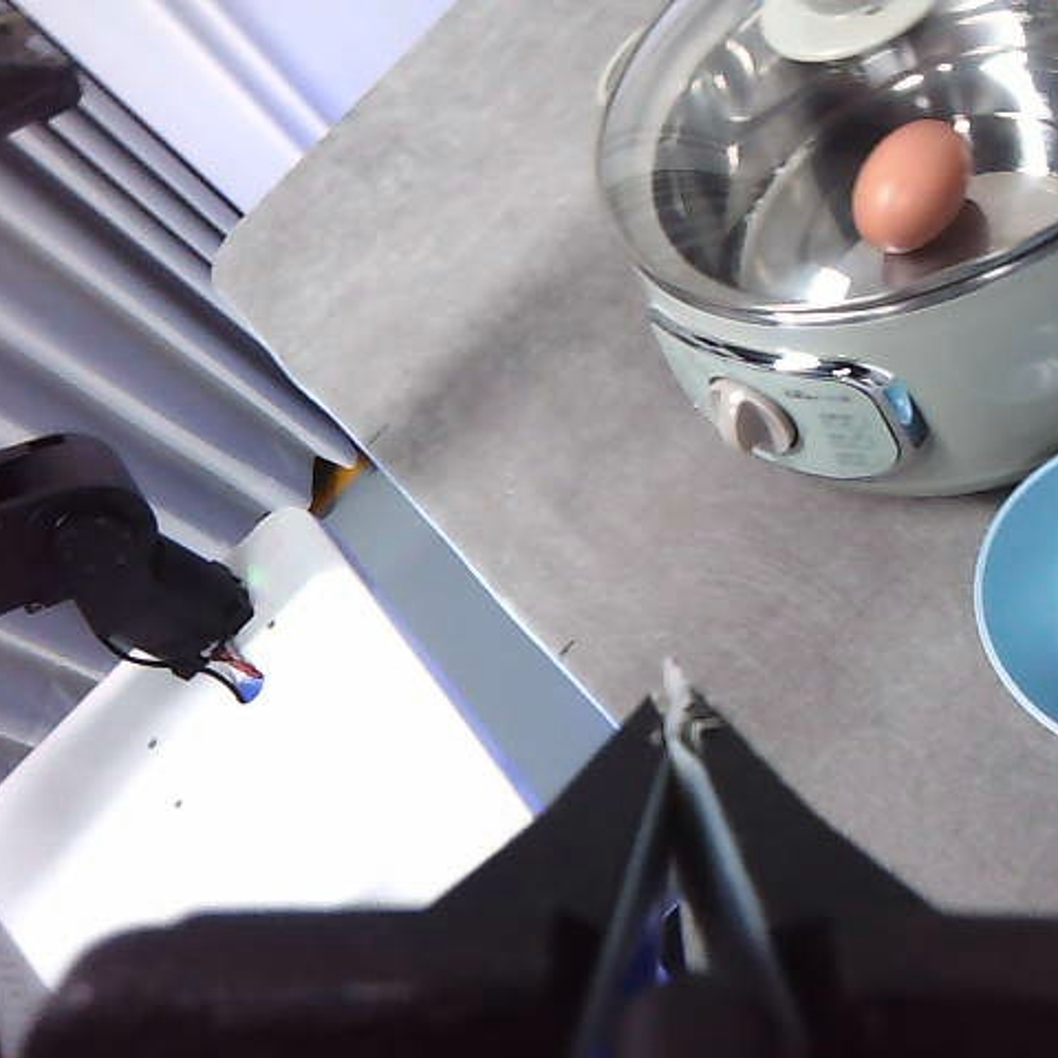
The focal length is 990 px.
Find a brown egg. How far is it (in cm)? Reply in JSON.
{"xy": [911, 186], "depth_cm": 39.7}
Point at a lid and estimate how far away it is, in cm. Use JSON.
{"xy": [735, 144], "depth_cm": 45.2}
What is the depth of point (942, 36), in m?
0.442
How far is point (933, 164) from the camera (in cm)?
39.7
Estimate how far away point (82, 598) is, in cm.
47.1
